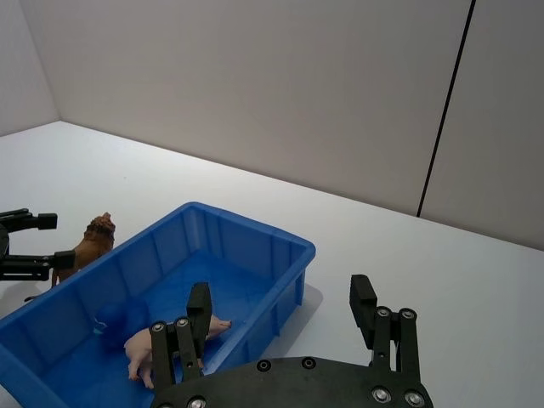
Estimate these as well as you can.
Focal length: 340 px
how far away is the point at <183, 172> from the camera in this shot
64.7 centimetres.

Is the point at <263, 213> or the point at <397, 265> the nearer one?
The point at <397, 265>.

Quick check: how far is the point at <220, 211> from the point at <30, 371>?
23.0 centimetres.

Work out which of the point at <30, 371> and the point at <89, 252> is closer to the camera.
The point at <30, 371>.

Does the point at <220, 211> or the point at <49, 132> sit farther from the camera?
The point at <49, 132>.

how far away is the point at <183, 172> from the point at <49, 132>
46.6 centimetres.

